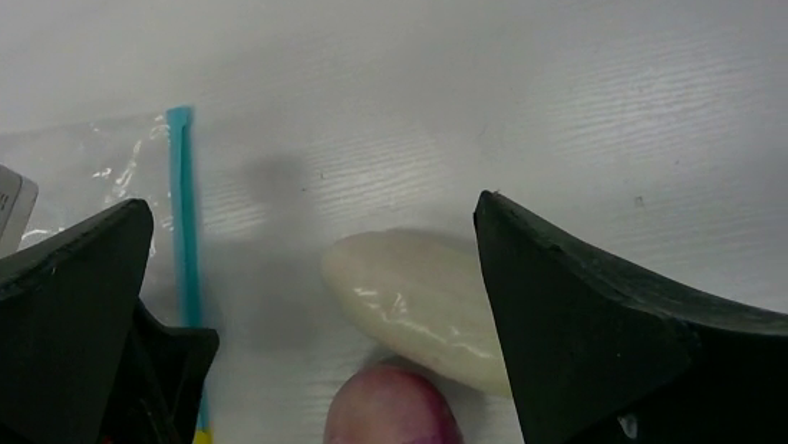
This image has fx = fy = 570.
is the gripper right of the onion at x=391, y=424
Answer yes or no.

no

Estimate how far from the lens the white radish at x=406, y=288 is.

Maybe 26.2 cm.

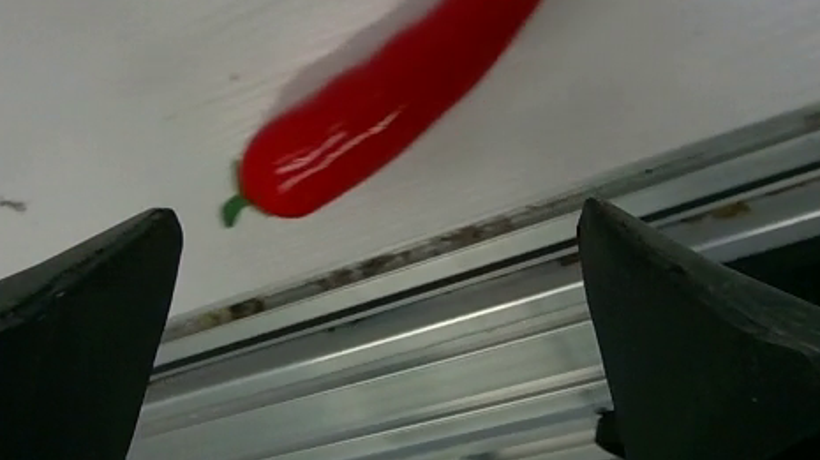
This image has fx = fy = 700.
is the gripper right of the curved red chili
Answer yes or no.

yes

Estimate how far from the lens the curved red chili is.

Maybe 20.4 cm.

